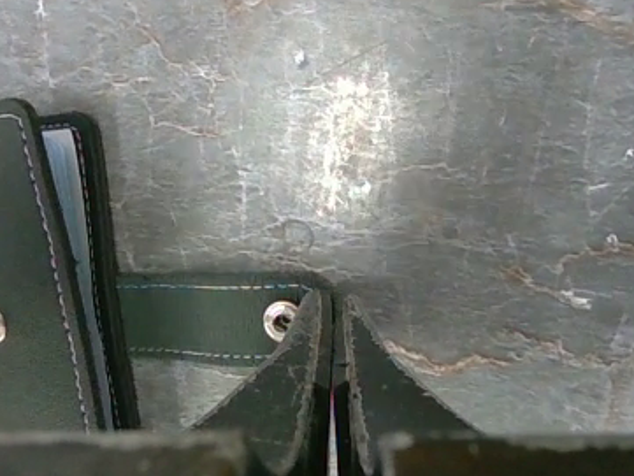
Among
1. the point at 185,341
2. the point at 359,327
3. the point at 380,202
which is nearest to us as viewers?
the point at 359,327

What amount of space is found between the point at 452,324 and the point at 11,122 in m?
0.107

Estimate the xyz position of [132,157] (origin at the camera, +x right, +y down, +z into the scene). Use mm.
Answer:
(-45, -20, 168)

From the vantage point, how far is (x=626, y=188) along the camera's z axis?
12.7 centimetres

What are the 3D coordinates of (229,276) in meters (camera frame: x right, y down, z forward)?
(-0.021, 0.009, 0.163)

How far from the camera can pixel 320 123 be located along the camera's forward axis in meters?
0.148

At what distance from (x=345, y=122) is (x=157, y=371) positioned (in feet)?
0.267

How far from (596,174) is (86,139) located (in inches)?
4.60

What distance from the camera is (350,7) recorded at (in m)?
0.141

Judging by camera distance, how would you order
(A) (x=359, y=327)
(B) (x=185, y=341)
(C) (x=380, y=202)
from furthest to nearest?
(B) (x=185, y=341)
(C) (x=380, y=202)
(A) (x=359, y=327)

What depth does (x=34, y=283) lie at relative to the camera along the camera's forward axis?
0.531 ft

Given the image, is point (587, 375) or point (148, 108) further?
point (148, 108)

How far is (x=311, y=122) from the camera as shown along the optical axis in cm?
14.9

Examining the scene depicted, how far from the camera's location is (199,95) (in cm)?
15.8

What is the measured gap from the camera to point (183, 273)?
169 mm

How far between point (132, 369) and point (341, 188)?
0.076 meters

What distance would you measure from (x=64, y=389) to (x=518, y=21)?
13.0 centimetres

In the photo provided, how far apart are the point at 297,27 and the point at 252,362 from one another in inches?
3.03

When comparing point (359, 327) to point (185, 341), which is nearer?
point (359, 327)

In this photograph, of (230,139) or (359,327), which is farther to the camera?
(230,139)

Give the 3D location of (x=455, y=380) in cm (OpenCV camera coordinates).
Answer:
(3.0, 3.1, 14.7)

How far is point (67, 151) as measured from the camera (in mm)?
168

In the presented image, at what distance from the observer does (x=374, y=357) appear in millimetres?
106
